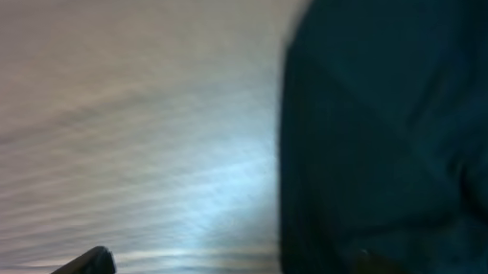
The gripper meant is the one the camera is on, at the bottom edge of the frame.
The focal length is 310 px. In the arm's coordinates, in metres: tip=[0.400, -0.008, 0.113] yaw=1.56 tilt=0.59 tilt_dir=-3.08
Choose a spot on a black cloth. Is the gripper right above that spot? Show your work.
Black cloth: at (410, 180)
Going straight down, the gripper lands at: (241, 229)
Offset right in the picture ≈ 0.116 m
Offset up in the picture ≈ 0.034 m
Picture right, in the arm's axes = (cos(yaw), sin(yaw)) = (cos(1.56), sin(1.56)) = (0.011, 1.000)
Picture up, in the arm's axes = (-sin(yaw), cos(yaw)) = (-1.000, 0.011)
Move = offset right · picture right + offset up · picture up = 0.116 · (0.011, 1.000) + 0.034 · (-1.000, 0.011) = (-0.033, 0.116) m
New position = tip + move = (0.400, -0.008) + (-0.033, 0.116) = (0.367, 0.108) m
Length of the move = √((-0.033)² + 0.116²) = 0.121 m
Lined up (within 0.02 m)? 0.121 ≥ 0.02, so no
